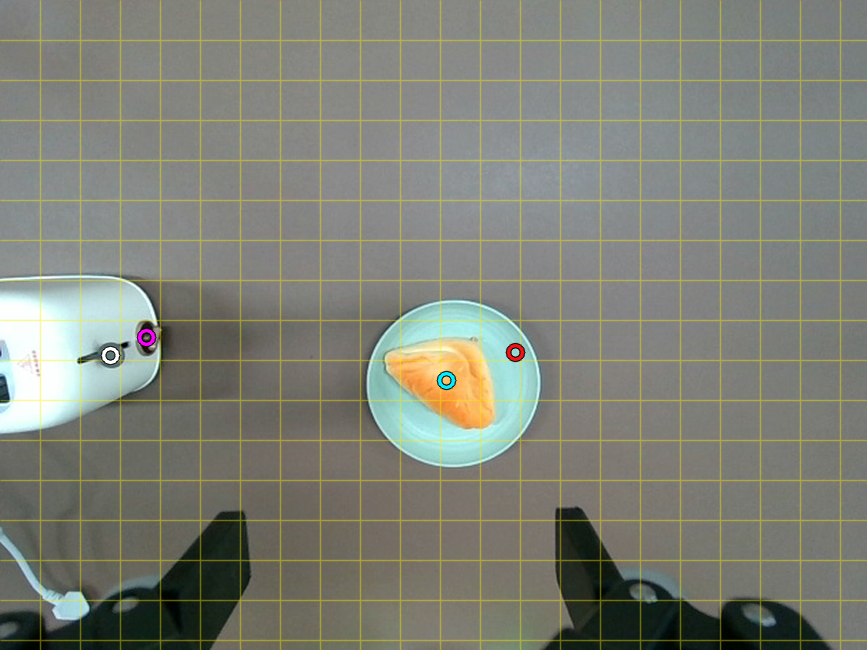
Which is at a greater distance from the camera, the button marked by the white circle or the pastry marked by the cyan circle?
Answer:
The pastry.
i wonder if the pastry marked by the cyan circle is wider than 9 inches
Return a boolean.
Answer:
False
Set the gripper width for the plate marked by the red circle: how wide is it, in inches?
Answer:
7.9 inches.
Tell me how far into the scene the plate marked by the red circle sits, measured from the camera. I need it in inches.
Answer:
23.8 inches.
